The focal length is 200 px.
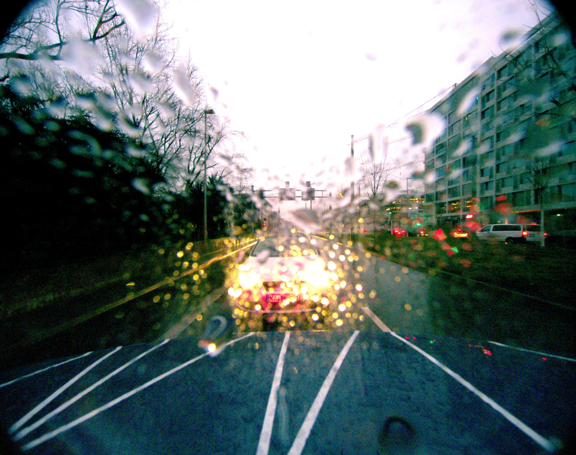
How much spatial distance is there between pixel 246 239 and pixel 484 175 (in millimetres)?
48153

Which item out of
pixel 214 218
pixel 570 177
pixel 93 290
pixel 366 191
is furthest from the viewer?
pixel 570 177

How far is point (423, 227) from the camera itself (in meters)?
65.4

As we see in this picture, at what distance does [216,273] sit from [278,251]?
3.03 meters

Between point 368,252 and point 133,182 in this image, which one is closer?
point 133,182

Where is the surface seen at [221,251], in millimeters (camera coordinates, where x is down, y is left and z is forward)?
(1479, 4578, 13596)

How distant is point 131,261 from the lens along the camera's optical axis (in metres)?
5.89

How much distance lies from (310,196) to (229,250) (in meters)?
17.2

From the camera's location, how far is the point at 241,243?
63.1ft

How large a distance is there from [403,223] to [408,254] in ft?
204

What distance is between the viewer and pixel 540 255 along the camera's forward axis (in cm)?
975

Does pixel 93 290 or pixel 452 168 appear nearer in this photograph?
pixel 93 290

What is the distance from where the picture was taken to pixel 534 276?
19.5 ft

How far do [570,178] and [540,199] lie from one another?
25.1m

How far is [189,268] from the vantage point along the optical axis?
9.09 m

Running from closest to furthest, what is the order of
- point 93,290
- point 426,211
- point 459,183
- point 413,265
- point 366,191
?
point 93,290 < point 413,265 < point 366,191 < point 459,183 < point 426,211

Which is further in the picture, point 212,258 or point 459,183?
point 459,183

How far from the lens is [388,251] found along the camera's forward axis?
12273 millimetres

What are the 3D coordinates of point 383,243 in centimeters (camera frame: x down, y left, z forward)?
(118, -783, 1684)

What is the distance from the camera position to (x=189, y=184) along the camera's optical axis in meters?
28.1

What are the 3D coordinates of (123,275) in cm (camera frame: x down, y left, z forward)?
(128, 460, 563)

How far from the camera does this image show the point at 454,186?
48701 millimetres

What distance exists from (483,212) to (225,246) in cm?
4808
